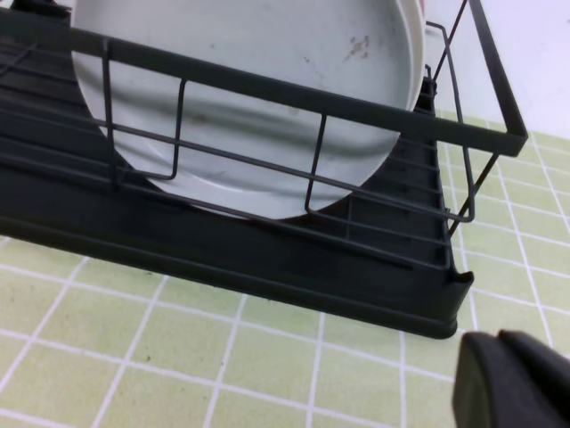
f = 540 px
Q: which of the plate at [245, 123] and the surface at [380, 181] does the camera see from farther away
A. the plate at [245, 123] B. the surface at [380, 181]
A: B.
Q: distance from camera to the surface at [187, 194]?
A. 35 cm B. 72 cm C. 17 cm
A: A.
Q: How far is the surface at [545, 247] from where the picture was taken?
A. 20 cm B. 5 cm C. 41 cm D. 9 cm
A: C.
